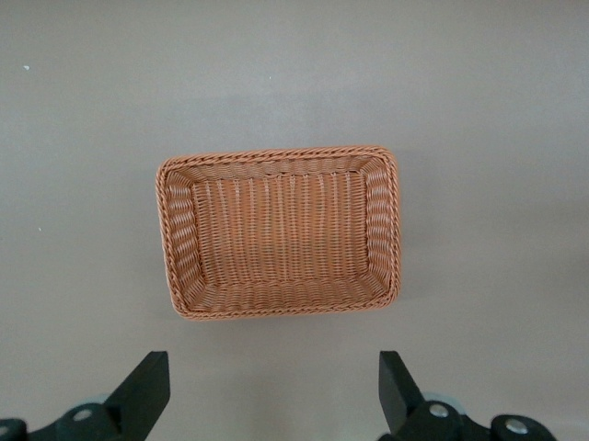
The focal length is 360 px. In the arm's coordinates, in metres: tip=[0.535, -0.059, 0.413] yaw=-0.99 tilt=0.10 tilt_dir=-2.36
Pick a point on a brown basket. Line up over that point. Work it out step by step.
Brown basket: at (272, 231)
Going straight down, the gripper lands at: (285, 215)
Offset right in the image ≈ -0.021 m
Offset up in the image ≈ -0.026 m
Image right, in the arm's axes = (cos(yaw), sin(yaw)) = (cos(-0.99), sin(-0.99)) = (0.549, -0.836)
Image up, in the arm's axes = (-sin(yaw), cos(yaw)) = (0.836, 0.549)
Move = offset right × image right + offset up × image up = -0.021 × (0.549, -0.836) + (-0.026) × (0.836, 0.549) = (-0.033, 0.003) m
Goal = tip + move = (0.535, -0.059) + (-0.033, 0.003) = (0.502, -0.056) m
Distance to move = √((-0.033)² + 0.003²) = 0.033 m
Lined up before moving (within 0.02 m)? 0.033 ≥ 0.02, so no
